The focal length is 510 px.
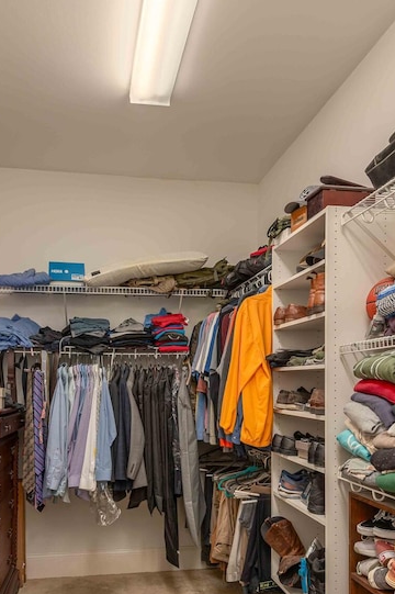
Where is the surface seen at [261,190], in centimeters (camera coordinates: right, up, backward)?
(48, 77, -408)

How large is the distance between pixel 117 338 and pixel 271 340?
1241mm

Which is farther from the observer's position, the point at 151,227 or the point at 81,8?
the point at 151,227

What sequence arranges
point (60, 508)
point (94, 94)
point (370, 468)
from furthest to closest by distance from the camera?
point (60, 508) > point (94, 94) > point (370, 468)

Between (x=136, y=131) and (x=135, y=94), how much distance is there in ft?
1.66

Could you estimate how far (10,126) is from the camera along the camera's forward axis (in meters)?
3.20

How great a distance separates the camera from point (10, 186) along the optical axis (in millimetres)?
3759

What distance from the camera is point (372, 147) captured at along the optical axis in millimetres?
2454

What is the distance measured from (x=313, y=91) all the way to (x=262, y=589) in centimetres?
256

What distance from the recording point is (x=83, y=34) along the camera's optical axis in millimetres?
2432

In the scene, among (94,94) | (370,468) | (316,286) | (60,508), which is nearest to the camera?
(370,468)

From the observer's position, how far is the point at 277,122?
126 inches

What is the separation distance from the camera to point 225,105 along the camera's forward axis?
9.88ft

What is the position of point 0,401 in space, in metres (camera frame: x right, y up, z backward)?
(-1.01, -0.54, -2.54)

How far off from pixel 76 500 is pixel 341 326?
94.0 inches

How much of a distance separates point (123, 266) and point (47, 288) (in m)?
0.53

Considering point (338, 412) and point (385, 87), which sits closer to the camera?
point (338, 412)

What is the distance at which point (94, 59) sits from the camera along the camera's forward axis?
8.53ft

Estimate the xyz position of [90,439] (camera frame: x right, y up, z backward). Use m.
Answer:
(-0.65, -0.87, -2.98)

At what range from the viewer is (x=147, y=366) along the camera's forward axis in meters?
3.54

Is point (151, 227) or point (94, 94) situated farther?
point (151, 227)

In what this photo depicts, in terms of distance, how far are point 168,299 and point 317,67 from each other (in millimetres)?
1798

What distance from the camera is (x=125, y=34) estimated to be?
2.44 m
